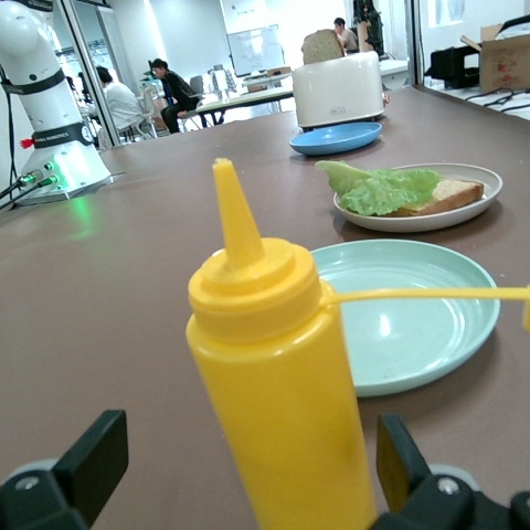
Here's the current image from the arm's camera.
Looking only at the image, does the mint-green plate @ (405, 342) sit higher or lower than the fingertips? Higher
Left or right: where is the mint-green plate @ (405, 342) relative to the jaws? Right
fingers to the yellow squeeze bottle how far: 6.8 centimeters
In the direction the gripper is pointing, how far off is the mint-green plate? 13.5 centimeters
